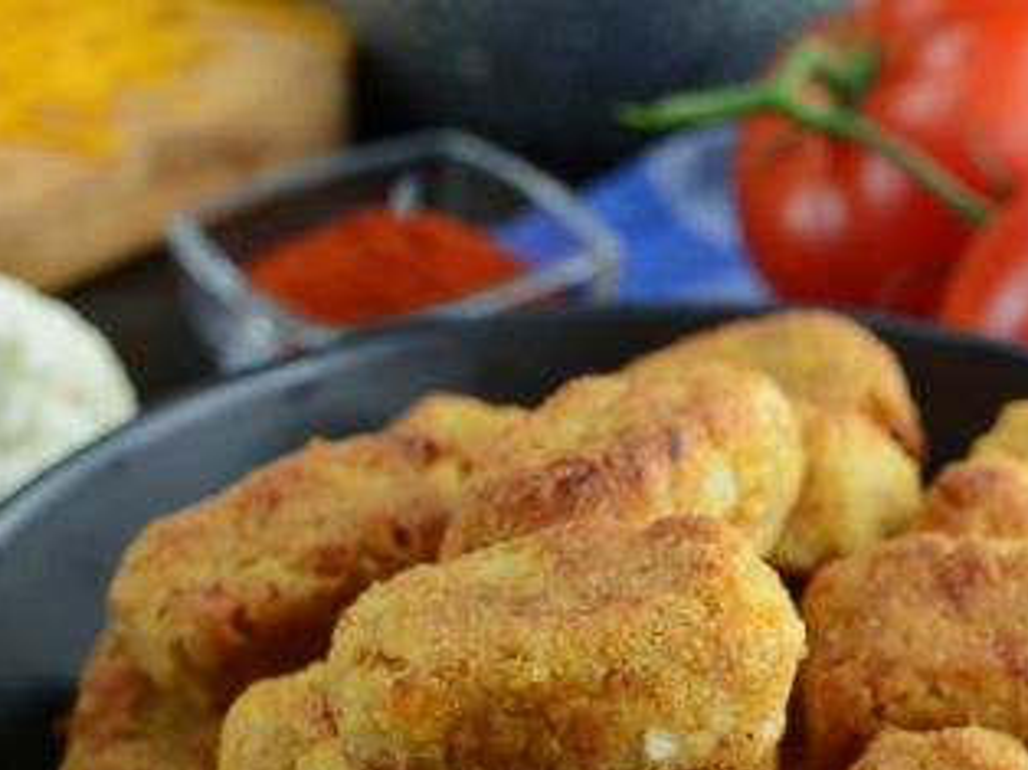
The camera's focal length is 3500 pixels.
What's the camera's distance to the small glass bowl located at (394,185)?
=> 72.8 cm
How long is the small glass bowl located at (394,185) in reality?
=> 8.3 cm
